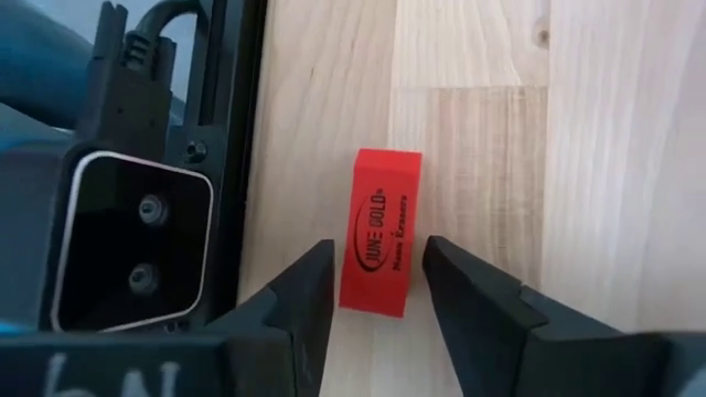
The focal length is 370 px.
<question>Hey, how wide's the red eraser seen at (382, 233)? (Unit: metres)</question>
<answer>0.017 metres.</answer>
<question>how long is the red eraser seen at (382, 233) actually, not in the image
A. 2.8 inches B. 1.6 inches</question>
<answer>B</answer>
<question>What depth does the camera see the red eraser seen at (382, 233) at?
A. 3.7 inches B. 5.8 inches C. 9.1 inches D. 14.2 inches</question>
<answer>A</answer>
